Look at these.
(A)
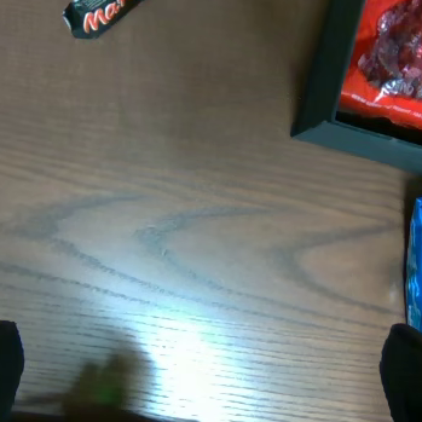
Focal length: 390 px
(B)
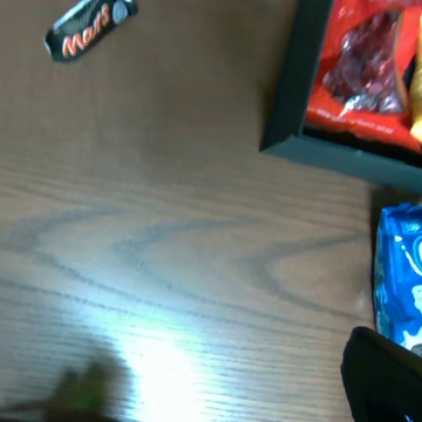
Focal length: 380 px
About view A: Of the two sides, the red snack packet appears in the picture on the right.
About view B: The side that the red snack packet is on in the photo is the right.
